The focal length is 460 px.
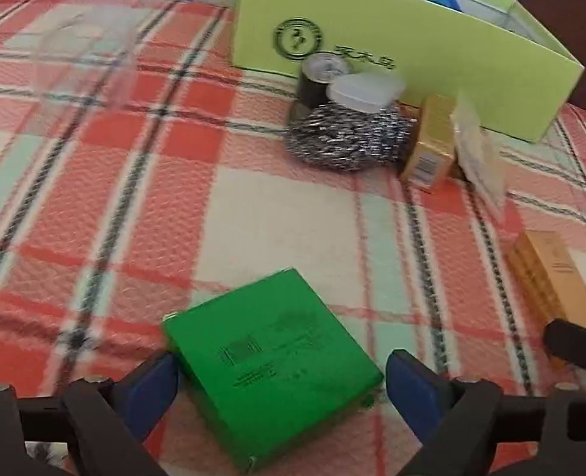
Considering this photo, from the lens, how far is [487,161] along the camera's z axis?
0.933 feet

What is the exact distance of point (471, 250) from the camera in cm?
24.6

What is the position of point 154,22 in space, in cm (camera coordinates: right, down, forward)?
(-11.9, -18.8, 35.0)

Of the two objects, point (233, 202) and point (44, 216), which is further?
point (233, 202)

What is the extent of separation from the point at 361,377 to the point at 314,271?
7.5 cm

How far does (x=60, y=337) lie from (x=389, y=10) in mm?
280

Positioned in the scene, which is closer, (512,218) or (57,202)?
(57,202)

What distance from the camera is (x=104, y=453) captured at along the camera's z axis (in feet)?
0.219

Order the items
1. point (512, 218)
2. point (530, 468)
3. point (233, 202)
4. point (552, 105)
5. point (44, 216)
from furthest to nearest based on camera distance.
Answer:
1. point (552, 105)
2. point (512, 218)
3. point (233, 202)
4. point (44, 216)
5. point (530, 468)

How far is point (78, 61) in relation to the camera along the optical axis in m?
0.287

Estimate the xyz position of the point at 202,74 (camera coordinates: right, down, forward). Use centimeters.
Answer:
(-6.4, -11.7, 30.4)

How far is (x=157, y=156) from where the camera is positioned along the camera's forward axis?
24.1cm

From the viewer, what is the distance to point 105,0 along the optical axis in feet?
1.232

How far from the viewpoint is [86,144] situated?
235 millimetres

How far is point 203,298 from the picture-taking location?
0.617 feet

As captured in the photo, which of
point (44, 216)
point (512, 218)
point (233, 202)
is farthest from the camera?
point (512, 218)

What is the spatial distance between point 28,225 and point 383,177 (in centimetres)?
20.0

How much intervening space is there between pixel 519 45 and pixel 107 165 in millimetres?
297

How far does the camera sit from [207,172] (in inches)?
9.49

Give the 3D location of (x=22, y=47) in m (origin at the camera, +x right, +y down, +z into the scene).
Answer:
(-0.213, -0.152, 0.289)

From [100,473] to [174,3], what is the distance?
44.0 centimetres

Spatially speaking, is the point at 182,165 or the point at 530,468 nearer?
the point at 530,468

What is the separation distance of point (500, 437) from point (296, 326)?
0.269ft
